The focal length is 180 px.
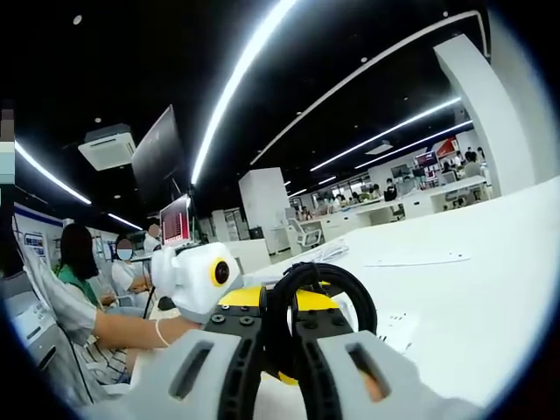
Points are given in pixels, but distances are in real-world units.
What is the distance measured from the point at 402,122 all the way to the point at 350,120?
1.50 metres

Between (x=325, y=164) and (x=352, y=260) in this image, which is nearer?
(x=352, y=260)

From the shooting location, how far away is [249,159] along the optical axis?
4677mm

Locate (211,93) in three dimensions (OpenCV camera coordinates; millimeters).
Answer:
(-939, -1601, 2066)

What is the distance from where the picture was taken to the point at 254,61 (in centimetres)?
179.6

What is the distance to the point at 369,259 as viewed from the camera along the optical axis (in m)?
0.49

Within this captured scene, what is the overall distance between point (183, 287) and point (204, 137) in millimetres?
3319

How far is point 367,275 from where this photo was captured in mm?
388

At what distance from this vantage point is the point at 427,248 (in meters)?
0.38

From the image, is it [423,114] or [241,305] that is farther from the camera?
[423,114]

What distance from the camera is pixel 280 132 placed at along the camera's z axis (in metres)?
3.65

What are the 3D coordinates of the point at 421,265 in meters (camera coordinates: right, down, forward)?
(0.317, 0.127, 0.306)

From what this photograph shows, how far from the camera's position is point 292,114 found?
3174 mm

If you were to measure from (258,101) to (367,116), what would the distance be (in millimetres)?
2584

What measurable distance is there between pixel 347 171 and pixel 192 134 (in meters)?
4.25

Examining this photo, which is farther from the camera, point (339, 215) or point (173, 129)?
point (339, 215)

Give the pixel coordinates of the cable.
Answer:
(325, 289)

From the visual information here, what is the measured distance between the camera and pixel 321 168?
5273 mm
